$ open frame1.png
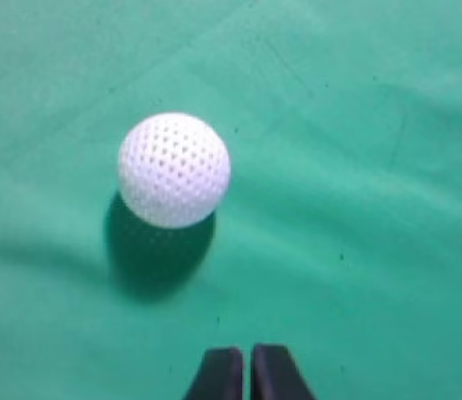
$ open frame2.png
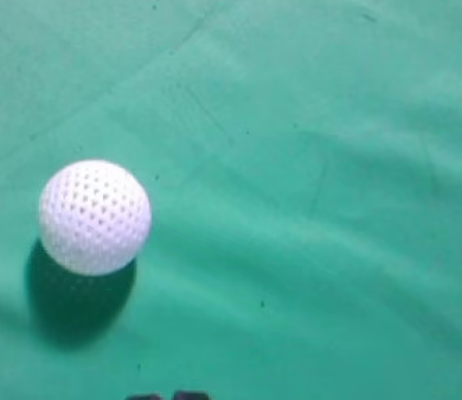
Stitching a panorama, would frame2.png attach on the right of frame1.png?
yes
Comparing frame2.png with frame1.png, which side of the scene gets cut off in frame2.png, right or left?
left
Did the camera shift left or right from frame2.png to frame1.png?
left
